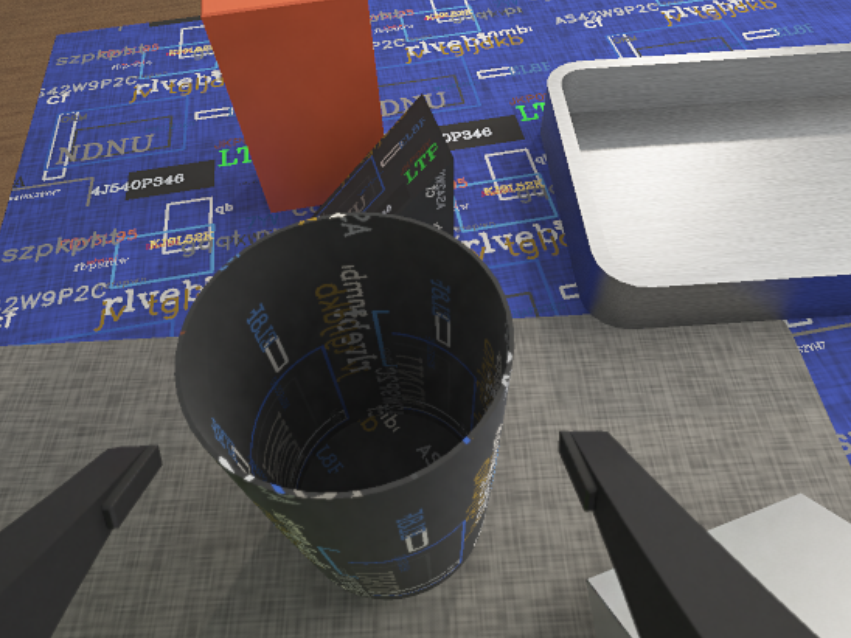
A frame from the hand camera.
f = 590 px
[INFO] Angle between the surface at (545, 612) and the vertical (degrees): 90°
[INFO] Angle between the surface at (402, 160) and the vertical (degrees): 48°
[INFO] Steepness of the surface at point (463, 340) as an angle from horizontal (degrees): 90°
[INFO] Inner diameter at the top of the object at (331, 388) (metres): 0.07 metres
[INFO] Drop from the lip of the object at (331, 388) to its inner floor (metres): 0.11 metres
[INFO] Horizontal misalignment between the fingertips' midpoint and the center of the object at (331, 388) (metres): 0.03 metres
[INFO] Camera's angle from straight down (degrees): 35°
